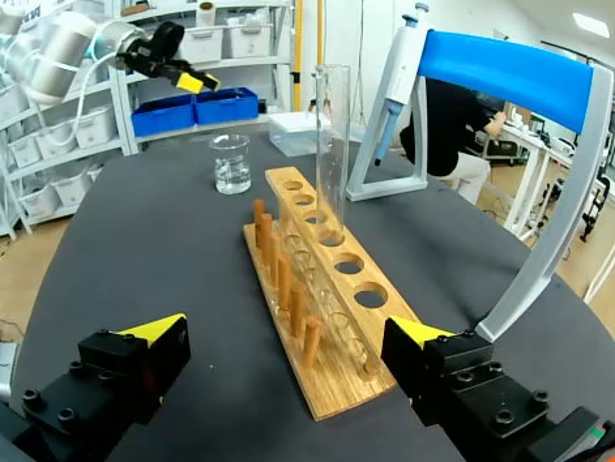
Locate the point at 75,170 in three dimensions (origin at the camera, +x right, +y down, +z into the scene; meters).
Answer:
(-1.823, -0.470, 1.562)

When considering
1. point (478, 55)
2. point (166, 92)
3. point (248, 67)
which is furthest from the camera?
point (248, 67)

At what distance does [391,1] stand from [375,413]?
311.0cm

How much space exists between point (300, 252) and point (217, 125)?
5.358ft

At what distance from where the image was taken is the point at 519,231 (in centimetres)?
148.6

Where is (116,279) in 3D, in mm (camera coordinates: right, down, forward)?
(-224, 60, 266)

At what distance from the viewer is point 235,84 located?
2.019 meters

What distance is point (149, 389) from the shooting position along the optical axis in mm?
64

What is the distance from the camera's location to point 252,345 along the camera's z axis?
222 mm

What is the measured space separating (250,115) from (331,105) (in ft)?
5.660

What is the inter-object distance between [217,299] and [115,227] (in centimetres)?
23.0

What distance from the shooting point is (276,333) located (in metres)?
0.233

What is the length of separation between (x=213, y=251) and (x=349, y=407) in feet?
0.762

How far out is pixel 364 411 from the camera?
17.5 centimetres

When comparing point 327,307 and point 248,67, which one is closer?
point 327,307

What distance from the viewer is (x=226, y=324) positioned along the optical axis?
238mm

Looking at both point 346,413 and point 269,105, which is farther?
point 269,105

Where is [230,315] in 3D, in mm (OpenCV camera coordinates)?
(-72, 80, 246)

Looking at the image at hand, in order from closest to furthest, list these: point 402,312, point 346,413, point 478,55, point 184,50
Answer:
1. point 402,312
2. point 346,413
3. point 478,55
4. point 184,50

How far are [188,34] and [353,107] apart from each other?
166.1 cm

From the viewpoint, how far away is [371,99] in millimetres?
2507

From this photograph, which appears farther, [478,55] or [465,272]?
[465,272]

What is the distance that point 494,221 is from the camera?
0.392 m
